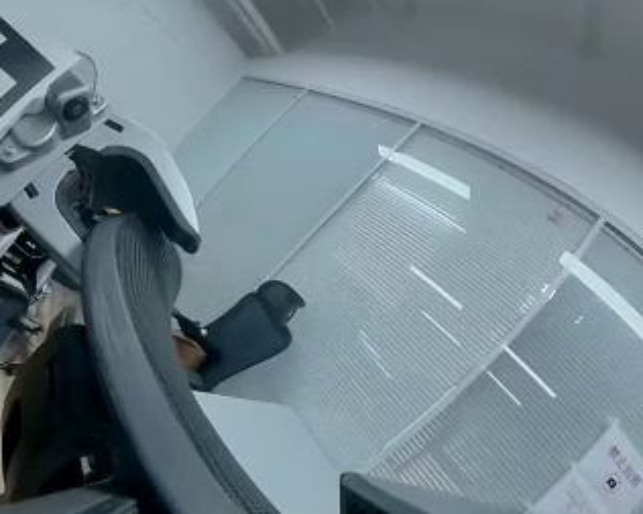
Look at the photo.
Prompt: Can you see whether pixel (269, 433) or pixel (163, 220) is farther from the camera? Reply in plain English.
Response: Comparing pixel (269, 433) with pixel (163, 220), the object at greater depth is pixel (269, 433).

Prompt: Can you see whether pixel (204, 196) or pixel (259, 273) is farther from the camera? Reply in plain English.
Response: Comparing pixel (204, 196) with pixel (259, 273), the object at greater depth is pixel (204, 196).

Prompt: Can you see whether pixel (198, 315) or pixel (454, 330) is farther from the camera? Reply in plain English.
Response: Comparing pixel (198, 315) with pixel (454, 330), the object at greater depth is pixel (198, 315).

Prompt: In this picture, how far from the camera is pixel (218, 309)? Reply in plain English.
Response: From the lens, pixel (218, 309) is about 1.78 m away.

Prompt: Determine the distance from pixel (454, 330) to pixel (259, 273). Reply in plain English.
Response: Pixel (454, 330) and pixel (259, 273) are 1.08 m apart.

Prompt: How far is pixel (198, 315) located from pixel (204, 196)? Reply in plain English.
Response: The estimated distance from pixel (204, 196) to pixel (198, 315) is 1.04 m.

